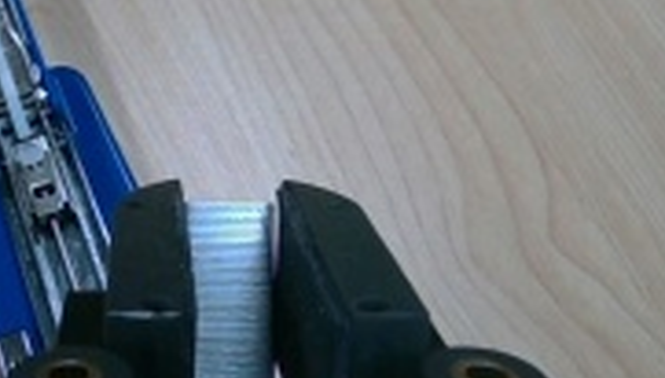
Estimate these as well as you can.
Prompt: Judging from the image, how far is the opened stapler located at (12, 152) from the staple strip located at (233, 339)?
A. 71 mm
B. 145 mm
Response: B

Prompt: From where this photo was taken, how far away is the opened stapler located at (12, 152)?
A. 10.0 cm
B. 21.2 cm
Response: B

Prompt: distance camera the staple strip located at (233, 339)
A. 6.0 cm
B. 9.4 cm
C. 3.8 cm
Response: B

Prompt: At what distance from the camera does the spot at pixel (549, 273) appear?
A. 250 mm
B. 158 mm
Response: A

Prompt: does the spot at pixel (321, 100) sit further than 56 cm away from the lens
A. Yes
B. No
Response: B

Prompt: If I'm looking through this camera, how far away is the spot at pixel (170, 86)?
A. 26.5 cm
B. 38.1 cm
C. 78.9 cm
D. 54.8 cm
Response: A

